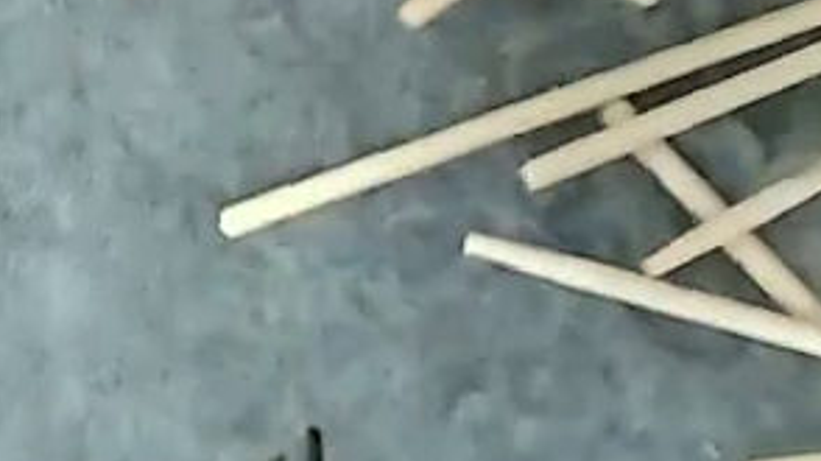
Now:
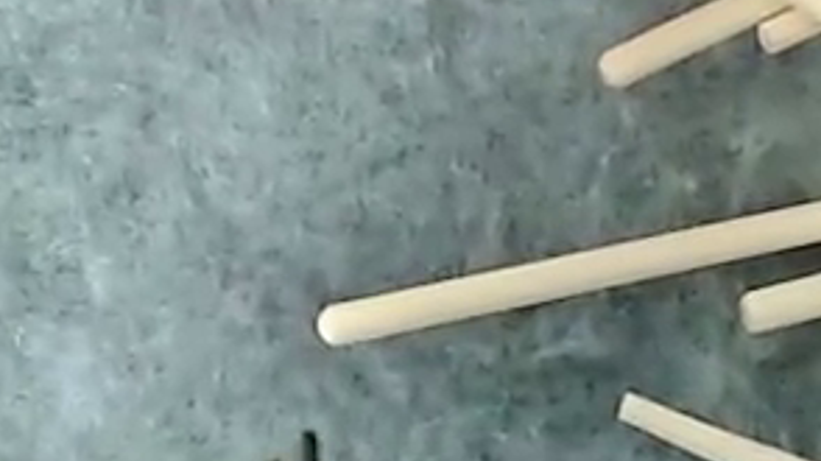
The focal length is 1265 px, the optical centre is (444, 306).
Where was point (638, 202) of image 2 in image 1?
[443, 101]
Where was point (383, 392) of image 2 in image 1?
[278, 264]
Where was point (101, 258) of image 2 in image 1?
[64, 197]
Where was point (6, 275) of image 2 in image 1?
out of view
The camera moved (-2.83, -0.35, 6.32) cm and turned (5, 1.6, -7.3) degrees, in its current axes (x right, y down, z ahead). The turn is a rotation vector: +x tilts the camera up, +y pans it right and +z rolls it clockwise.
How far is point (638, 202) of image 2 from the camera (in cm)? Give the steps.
Same point in image 1: (443, 101)
Lens distortion: small
Without the rotation = (443, 101) rotated by (-5, -1.6, 7.3) degrees = (427, 212)
Parallax in x = 427 - 638 = -211 px
Pixels from centre = 427 - 444 = -17 px
Depth = (focal length × move right - pixels from centre × move ahead) / parallax = (1265 × (-2.83) - (-17) × 6.32) / (-211) = (-3579.95 - (-107.44)) / (-211) = -3472.51 / (-211) = 16.5 cm
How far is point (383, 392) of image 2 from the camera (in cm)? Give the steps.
Same point in image 1: (278, 264)
Lens distortion: small
Without the rotation = (278, 264) rotated by (-5, -1.6, 7.3) degrees = (242, 351)
Parallax in x = 242 - 383 = -141 px
Pixels from centre = 242 - 444 = -202 px
Depth = (focal length × move right - pixels from centre × move ahead) / parallax = (1265 × (-2.83) - (-202) × 6.32) / (-141) = (-3579.95 - (-1276.64)) / (-141) = -2303.31 / (-141) = 16.3 cm
